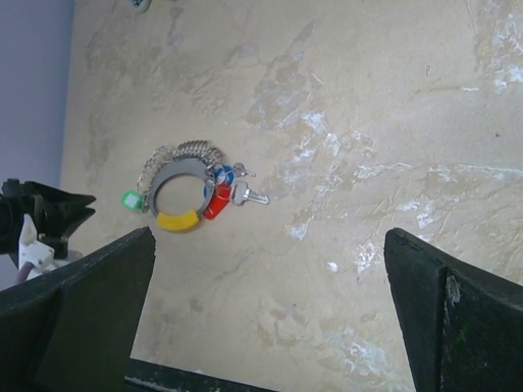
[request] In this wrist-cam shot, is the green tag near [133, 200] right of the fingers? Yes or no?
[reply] No
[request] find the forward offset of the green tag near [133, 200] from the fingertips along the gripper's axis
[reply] Roughly 10.0 in
